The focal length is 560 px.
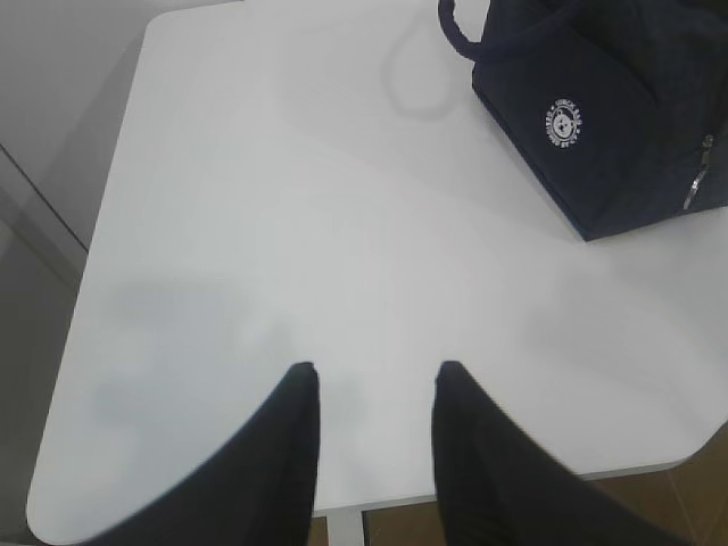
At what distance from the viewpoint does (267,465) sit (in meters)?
0.079

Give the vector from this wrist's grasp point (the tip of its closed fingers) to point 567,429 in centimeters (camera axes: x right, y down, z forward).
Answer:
(12.1, 7.2, 22.5)

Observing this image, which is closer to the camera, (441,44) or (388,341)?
(388,341)

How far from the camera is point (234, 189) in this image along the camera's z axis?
1.700 ft

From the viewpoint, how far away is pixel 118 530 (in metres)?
0.064

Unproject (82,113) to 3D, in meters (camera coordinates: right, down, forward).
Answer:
(-0.382, -0.192, 0.767)

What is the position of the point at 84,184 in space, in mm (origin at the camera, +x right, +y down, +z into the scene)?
(-418, -104, 845)

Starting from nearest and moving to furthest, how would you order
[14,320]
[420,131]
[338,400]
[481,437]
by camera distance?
[481,437]
[338,400]
[420,131]
[14,320]

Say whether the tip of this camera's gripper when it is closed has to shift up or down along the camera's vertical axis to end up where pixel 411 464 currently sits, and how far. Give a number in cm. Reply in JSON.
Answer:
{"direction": "down", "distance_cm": 9.4}

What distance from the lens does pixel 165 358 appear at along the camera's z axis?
0.416 m

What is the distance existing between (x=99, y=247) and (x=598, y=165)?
0.413 metres

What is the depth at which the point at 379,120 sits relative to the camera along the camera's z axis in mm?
551

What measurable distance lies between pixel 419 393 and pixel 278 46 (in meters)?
0.458

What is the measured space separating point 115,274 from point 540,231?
1.152ft

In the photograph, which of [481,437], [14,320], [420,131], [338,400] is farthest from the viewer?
[14,320]

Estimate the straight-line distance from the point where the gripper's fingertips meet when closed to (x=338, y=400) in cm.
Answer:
26.6

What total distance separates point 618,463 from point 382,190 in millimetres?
275

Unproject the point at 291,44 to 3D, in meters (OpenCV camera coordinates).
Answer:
(-0.084, -0.243, 0.651)

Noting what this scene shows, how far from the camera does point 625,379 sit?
14.12 inches

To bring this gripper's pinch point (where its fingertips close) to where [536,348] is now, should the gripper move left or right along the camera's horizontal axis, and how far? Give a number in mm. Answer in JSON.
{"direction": "right", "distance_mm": 114}

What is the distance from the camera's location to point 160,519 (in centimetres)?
6.6

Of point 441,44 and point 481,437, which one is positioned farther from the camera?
point 441,44

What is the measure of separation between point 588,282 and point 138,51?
25.17 inches

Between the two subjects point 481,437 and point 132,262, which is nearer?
point 481,437

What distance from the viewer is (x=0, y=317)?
767 millimetres

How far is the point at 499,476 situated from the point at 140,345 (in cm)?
39.9

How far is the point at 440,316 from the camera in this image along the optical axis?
40.6 centimetres
